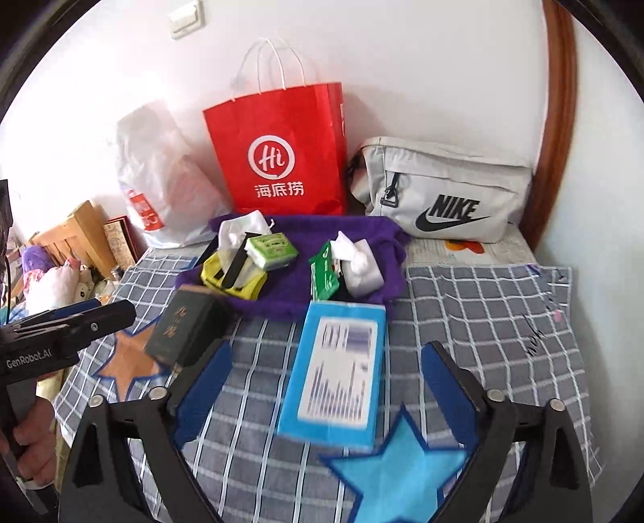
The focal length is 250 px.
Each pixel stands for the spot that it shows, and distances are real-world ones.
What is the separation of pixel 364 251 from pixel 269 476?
0.323 m

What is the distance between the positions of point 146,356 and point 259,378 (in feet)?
0.684

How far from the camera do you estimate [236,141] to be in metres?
0.372

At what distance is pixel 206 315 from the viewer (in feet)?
0.968

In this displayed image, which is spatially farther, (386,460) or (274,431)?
(274,431)

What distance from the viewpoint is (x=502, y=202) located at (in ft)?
1.171

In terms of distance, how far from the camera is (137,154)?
0.310m

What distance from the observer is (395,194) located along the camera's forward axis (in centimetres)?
40.1

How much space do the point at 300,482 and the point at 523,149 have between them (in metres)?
0.732

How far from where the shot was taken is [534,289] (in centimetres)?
32.3

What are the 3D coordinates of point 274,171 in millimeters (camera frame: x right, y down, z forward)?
(-94, -183, 410)

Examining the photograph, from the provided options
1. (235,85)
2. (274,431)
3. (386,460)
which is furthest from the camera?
(235,85)

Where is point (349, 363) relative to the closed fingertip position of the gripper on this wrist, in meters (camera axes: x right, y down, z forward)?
(0.021, 0.051, 0.103)

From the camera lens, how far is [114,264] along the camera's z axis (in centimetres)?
74.4

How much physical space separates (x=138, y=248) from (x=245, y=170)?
2.228 ft

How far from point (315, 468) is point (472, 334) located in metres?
0.261

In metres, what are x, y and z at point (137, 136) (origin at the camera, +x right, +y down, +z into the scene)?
(-0.330, -0.240, 0.286)

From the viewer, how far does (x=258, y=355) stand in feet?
1.012

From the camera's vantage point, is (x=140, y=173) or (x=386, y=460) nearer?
(x=386, y=460)

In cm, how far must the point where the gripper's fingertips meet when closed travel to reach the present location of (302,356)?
12.8

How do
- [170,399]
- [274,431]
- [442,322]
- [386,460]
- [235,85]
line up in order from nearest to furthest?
[170,399] < [386,460] < [274,431] < [442,322] < [235,85]

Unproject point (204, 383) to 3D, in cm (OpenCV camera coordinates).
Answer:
(-4.7, 4.2, 8.0)

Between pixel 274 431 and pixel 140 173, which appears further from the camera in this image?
pixel 140 173

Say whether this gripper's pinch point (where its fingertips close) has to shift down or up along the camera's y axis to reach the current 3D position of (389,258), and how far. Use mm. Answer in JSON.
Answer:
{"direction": "up", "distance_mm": 59}

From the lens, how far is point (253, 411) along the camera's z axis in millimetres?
254

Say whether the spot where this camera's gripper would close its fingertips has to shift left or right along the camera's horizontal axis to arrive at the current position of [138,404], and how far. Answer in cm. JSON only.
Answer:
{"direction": "left", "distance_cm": 6.4}

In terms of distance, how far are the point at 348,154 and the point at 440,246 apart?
261 mm
